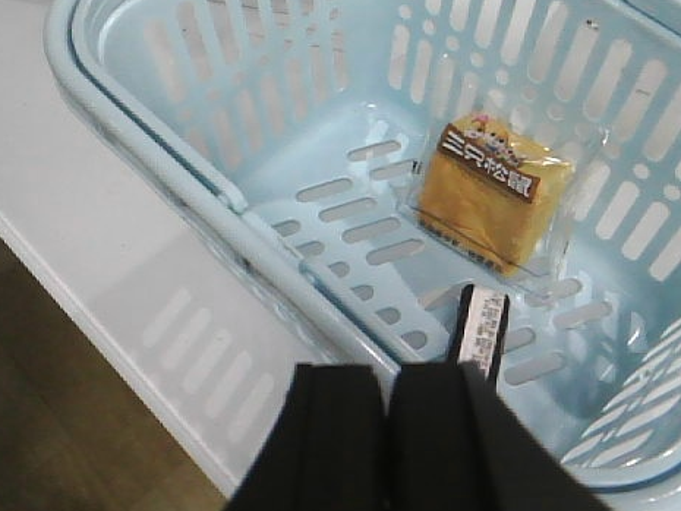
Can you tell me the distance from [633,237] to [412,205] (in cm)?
13.7

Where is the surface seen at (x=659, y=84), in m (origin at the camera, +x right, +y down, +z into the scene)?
(0.152, -0.081, 0.335)

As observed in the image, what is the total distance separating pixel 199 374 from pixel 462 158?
19.5 centimetres

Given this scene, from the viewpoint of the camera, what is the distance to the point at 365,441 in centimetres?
9.2

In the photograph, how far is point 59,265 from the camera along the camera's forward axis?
46.0cm

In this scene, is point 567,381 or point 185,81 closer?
point 185,81

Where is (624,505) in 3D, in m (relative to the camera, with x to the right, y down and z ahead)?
(0.080, 0.070, 0.204)

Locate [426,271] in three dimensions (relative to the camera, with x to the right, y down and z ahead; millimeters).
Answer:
(54, 10, 447)

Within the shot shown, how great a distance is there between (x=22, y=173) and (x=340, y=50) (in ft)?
0.747

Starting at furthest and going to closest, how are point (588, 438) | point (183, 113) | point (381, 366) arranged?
point (183, 113) → point (588, 438) → point (381, 366)

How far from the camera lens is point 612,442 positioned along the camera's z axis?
0.959ft

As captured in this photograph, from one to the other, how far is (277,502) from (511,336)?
36.1cm

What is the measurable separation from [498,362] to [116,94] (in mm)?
218

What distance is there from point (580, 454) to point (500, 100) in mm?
205

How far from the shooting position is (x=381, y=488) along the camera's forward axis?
8.5 centimetres

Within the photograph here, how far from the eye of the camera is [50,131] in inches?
20.07

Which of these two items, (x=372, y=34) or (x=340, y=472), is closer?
(x=340, y=472)

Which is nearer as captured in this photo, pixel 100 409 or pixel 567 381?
pixel 567 381

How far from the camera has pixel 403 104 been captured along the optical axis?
49.4 cm

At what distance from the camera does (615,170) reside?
389 millimetres

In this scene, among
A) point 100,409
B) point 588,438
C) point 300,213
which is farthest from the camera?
point 100,409

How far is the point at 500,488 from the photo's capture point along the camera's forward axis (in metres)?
0.078

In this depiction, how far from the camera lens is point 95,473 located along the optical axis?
1242mm
